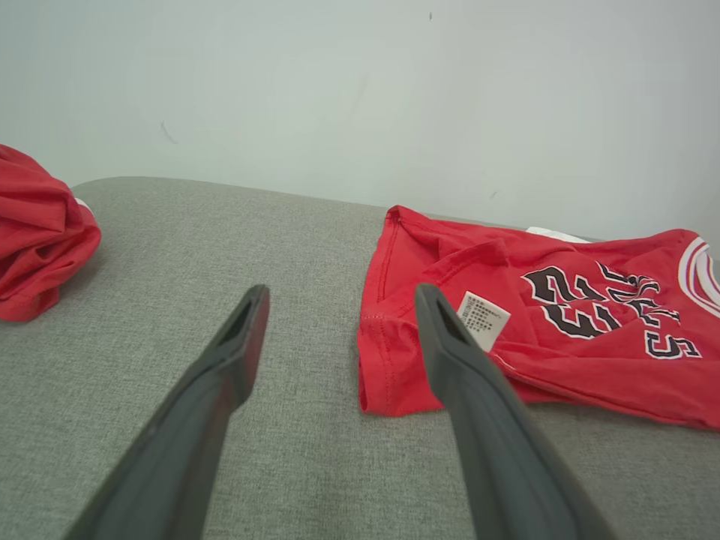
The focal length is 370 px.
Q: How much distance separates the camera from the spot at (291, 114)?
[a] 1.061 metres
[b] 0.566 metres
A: [b] 0.566 metres
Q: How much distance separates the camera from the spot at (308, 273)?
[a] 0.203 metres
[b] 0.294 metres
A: [b] 0.294 metres
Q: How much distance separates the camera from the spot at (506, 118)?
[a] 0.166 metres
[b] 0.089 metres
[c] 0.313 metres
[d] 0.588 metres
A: [d] 0.588 metres
